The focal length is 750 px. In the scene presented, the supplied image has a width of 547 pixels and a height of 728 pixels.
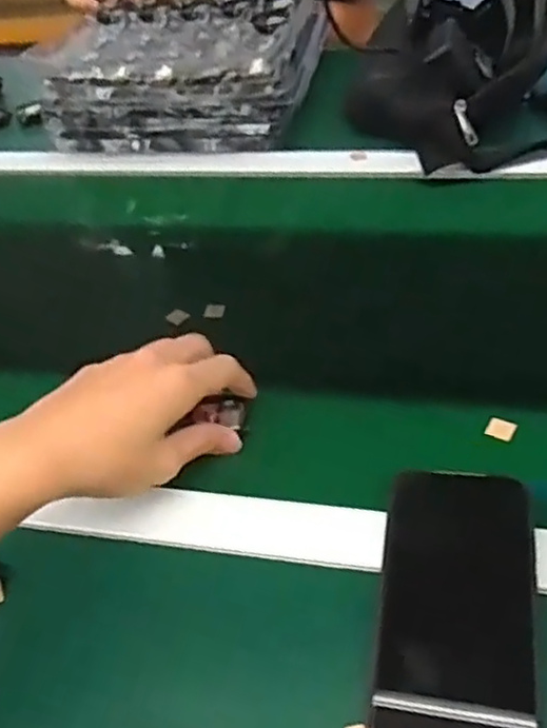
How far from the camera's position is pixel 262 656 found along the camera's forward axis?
1.507 feet

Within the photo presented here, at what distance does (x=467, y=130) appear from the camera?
733 millimetres

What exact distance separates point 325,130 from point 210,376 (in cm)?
51.1

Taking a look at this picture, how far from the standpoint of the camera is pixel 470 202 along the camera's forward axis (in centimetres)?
90.4

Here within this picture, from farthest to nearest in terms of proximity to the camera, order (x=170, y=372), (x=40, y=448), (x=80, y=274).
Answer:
(x=80, y=274)
(x=170, y=372)
(x=40, y=448)

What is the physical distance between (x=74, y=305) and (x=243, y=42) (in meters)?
0.395

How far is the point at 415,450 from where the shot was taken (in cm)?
50.0

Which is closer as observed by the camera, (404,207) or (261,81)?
(261,81)

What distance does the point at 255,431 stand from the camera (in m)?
0.504

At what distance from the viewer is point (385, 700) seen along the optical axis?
1.130ft

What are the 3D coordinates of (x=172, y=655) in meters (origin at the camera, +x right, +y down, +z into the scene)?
(-0.062, 0.178, 0.447)

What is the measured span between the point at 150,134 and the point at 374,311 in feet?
1.020

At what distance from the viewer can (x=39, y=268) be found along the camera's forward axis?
0.978 m

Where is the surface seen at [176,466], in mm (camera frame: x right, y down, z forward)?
(-58, 61, 446)

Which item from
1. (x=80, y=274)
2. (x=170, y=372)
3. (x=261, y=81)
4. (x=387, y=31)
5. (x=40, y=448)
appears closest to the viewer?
(x=40, y=448)

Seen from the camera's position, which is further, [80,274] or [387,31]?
[80,274]

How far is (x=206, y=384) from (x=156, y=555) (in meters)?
0.109

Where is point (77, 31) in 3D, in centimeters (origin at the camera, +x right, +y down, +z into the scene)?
(-21.5, -36.4, 86.3)

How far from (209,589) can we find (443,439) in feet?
0.592

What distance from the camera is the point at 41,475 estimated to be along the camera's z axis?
15.10 inches

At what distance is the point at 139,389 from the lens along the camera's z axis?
0.428 m

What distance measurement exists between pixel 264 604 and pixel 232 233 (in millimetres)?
507

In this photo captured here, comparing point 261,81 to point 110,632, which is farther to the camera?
point 261,81
